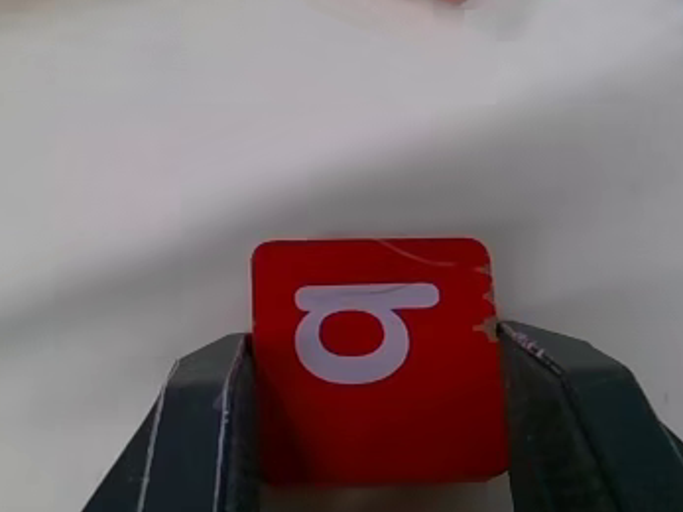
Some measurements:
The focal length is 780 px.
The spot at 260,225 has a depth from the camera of 0.122 meters.
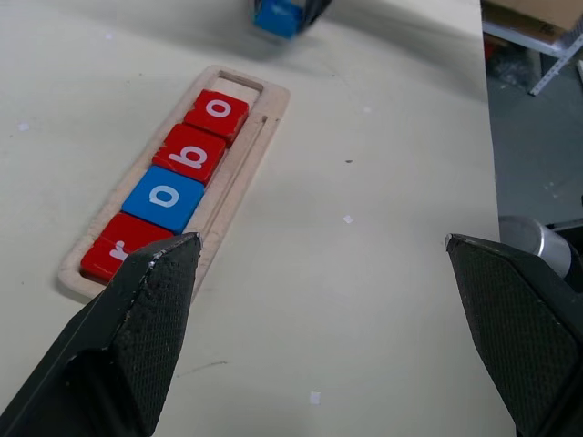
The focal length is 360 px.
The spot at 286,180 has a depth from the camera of 0.207 meters.
